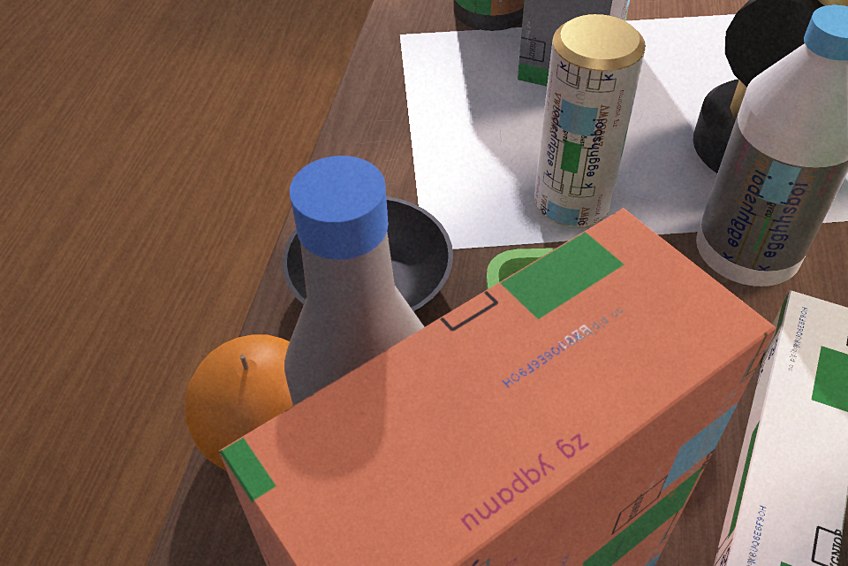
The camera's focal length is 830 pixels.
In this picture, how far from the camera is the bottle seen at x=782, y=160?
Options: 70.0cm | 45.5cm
45.5cm
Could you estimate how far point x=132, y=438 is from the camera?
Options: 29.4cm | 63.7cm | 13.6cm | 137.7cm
137.7cm
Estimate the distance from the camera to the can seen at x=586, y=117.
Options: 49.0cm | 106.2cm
49.0cm
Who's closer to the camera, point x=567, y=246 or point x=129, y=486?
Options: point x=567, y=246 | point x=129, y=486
point x=567, y=246
